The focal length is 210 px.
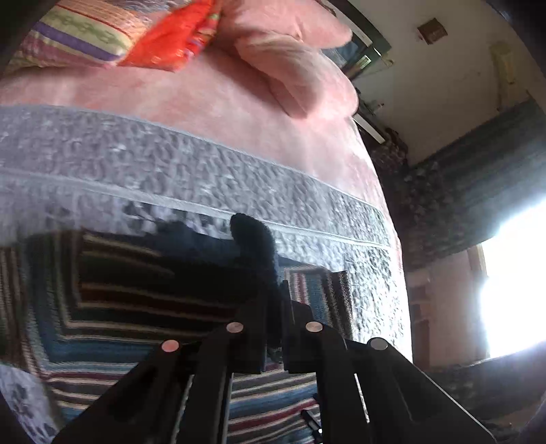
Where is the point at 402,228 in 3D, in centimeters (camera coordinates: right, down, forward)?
(154.6, -3.7, 213.8)

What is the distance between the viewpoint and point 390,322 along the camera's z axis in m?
0.531

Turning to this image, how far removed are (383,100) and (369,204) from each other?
146.8cm

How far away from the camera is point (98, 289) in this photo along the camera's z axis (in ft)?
0.599

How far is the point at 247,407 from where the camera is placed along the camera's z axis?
23.1 cm

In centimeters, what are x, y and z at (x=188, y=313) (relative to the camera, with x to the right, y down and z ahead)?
(-11.1, 10.8, 24.4)

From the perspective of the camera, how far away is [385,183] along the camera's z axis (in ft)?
6.842

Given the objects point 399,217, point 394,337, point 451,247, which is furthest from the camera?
point 399,217

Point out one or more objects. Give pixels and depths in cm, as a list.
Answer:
- grey quilt [171,161]: 31.0 cm

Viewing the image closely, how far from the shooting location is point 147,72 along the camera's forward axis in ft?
1.068

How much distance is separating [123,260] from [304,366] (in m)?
0.253

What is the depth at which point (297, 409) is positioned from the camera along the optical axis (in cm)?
26.0

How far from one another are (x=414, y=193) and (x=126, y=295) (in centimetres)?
268.5

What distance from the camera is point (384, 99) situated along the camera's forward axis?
1.394 metres

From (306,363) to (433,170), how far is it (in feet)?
8.806

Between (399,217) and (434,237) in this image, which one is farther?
(399,217)

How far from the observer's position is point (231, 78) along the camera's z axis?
0.489 metres

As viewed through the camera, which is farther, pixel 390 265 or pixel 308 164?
pixel 390 265
